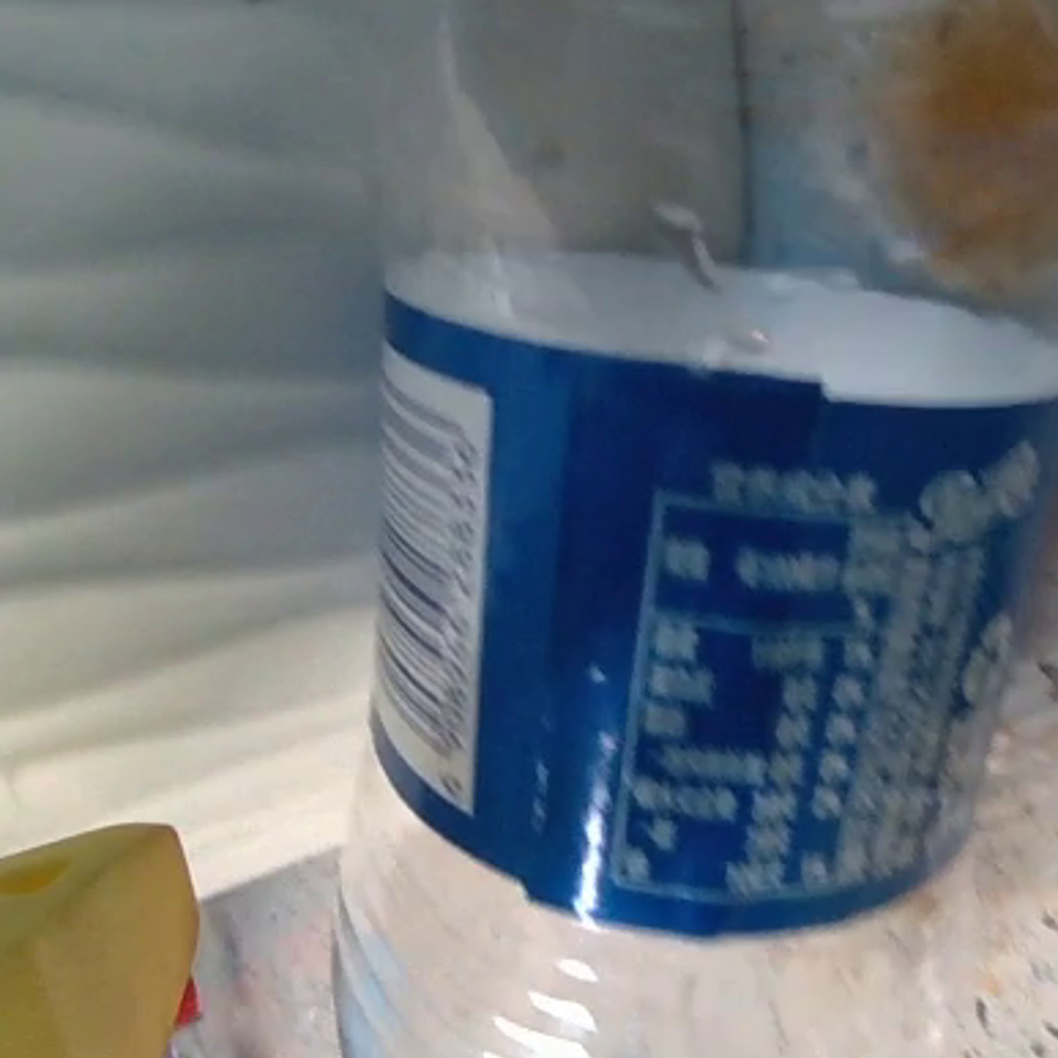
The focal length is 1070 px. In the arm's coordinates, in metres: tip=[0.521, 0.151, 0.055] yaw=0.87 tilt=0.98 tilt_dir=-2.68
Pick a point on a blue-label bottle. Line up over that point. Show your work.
Blue-label bottle: pixel (709, 638)
Going straight down, the gripper lands at: (646, 878)
Offset right in the image ~ 0.019 m
Offset up in the image ~ 0.028 m
Image right, in the arm's axes = (cos(yaw), sin(yaw)) = (cos(0.87), sin(0.87)) = (0.645, 0.764)
Image up, in the arm's axes = (-sin(yaw), cos(yaw)) = (-0.764, 0.645)
Move = offset right * image right + offset up * image up = 0.019 * (0.645, 0.764) + 0.028 * (-0.764, 0.645) = (-0.009, 0.033) m
New position = tip + move = (0.521, 0.151) + (-0.009, 0.033) = (0.512, 0.184) m
Distance to move = sqrt((-0.009)**2 + 0.033**2) = 0.034 m
Lined up before moving (within 0.02 m)? 0.034 >= 0.02, so no
